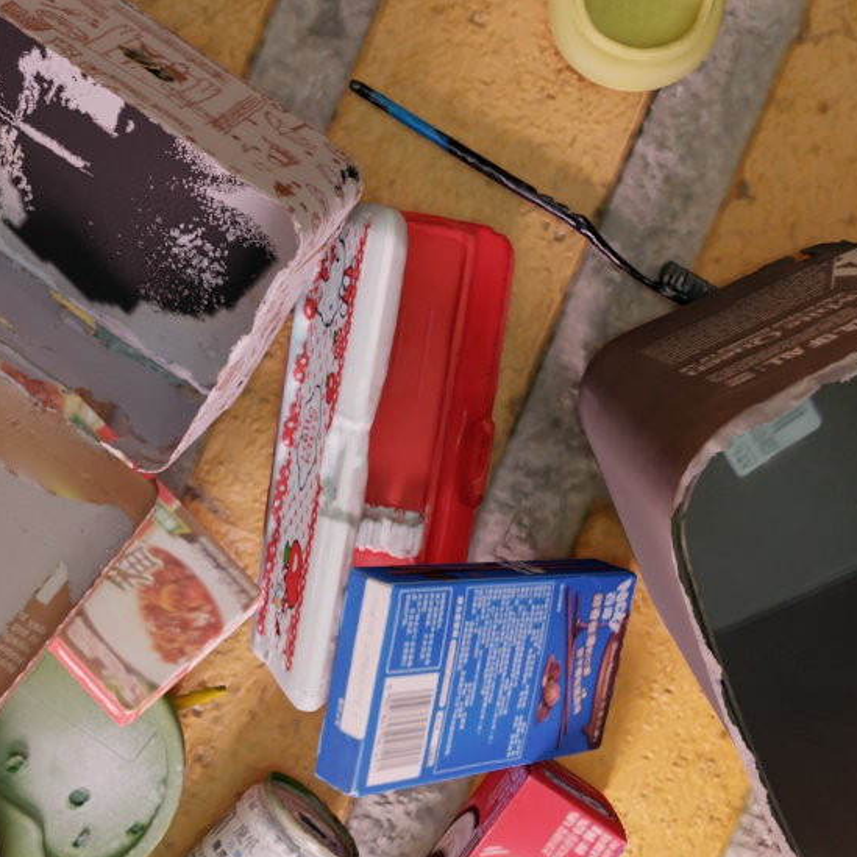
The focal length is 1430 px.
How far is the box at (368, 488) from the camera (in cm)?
58.4
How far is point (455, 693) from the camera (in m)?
0.581
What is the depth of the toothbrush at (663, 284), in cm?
61.7
